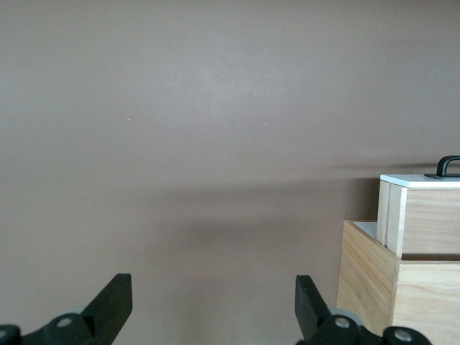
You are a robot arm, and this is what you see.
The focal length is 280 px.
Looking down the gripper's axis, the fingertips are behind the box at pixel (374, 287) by 31.3 cm.
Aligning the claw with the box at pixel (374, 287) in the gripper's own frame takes 26.3 cm to the right and 16.4 cm down.
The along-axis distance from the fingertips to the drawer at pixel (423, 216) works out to 27.2 cm.
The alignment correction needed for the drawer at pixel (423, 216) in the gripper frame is 31.3 cm to the right and 2.7 cm down.
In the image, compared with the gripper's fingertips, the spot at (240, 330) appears lower.
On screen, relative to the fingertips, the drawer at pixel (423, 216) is higher.
